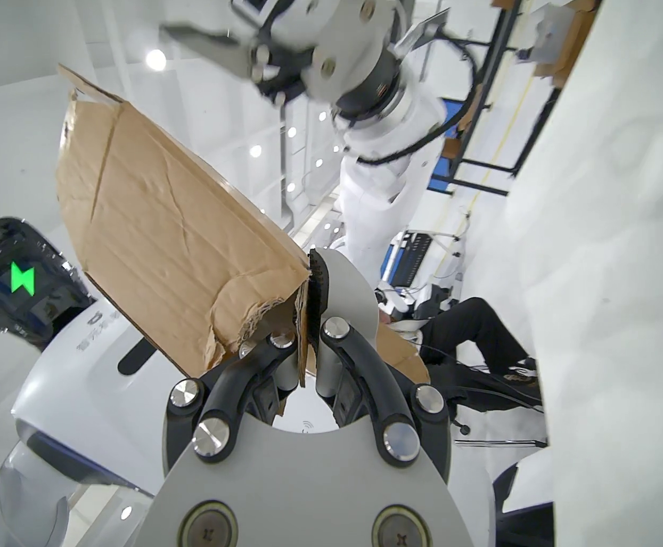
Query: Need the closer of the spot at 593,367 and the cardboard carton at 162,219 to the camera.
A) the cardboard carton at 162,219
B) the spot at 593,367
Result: A
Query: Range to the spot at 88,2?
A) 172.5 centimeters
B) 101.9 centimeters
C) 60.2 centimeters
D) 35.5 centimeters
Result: A
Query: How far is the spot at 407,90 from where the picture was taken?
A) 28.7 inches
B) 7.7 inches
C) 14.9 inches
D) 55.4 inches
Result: B
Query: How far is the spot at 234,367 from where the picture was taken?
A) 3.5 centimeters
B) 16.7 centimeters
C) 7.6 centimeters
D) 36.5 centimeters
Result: C
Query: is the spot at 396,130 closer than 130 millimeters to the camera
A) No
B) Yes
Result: A
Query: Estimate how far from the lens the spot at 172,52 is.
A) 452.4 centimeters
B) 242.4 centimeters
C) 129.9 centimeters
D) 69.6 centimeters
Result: B
